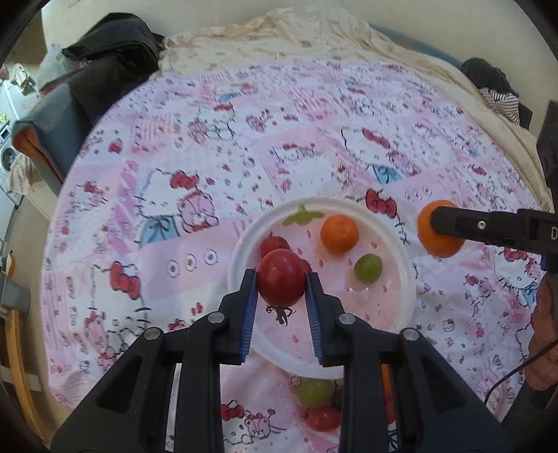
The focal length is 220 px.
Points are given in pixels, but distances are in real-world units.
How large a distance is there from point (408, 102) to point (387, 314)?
560 mm

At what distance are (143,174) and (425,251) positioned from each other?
411 millimetres

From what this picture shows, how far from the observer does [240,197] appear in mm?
261

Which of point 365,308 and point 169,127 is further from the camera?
point 169,127

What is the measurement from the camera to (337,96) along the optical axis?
415mm

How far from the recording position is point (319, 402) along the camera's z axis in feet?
0.452

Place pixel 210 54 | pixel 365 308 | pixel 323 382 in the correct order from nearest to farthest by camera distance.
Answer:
1. pixel 323 382
2. pixel 365 308
3. pixel 210 54

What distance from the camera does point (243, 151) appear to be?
1.030 feet

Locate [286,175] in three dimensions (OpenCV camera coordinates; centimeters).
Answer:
(0.8, -6.4, 28.2)

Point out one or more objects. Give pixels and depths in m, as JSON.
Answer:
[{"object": "white plate", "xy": [406, 279], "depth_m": 0.205}, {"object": "strawberry", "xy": [274, 243], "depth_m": 0.213}, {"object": "red tomato", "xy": [281, 277], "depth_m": 0.110}, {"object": "green grape", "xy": [368, 267], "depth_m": 0.208}]

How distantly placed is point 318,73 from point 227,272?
1.972 feet

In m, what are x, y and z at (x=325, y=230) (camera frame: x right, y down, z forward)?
(0.049, 0.008, 0.230)

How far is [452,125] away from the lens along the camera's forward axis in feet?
1.389

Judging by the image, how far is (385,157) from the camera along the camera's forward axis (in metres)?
0.312

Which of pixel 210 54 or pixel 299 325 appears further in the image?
pixel 210 54

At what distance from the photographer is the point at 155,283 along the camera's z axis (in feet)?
0.624

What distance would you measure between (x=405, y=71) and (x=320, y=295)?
987mm

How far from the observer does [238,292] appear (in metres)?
0.097
